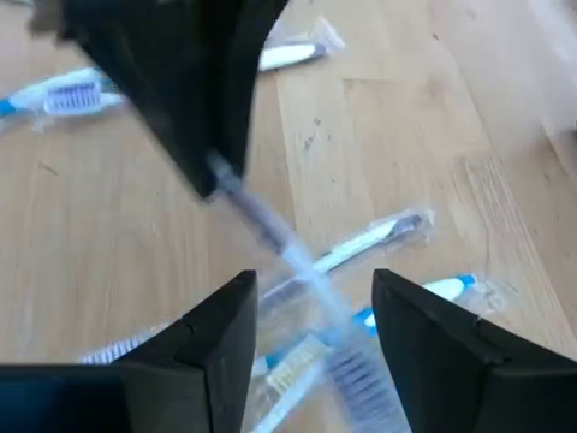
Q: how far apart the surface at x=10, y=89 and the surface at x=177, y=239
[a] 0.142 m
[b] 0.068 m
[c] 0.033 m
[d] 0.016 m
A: [a] 0.142 m
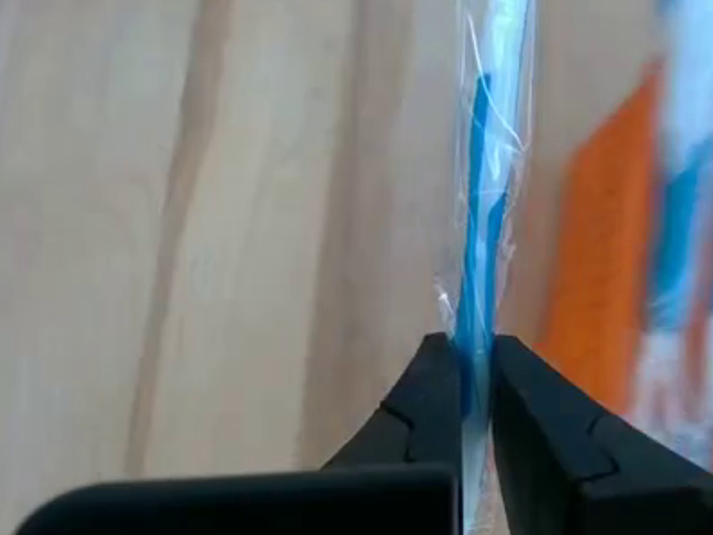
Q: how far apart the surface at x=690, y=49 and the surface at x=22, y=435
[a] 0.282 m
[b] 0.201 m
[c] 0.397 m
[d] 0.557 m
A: [b] 0.201 m
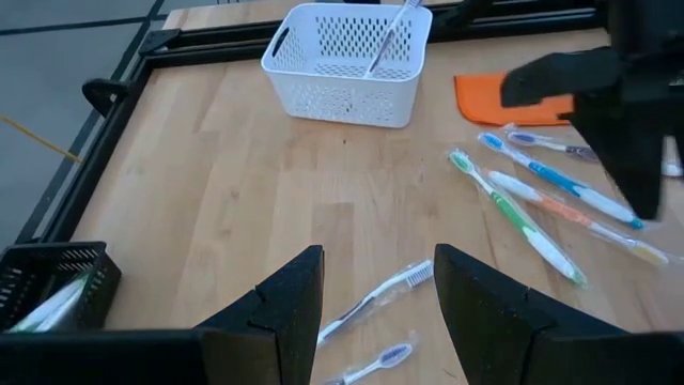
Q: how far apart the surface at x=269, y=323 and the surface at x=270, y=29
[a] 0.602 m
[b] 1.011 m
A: [a] 0.602 m
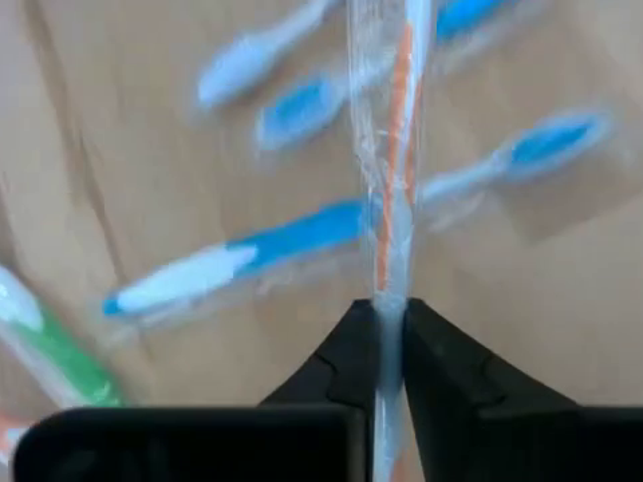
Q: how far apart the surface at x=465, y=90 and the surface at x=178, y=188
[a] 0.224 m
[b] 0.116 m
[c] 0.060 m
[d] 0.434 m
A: [b] 0.116 m
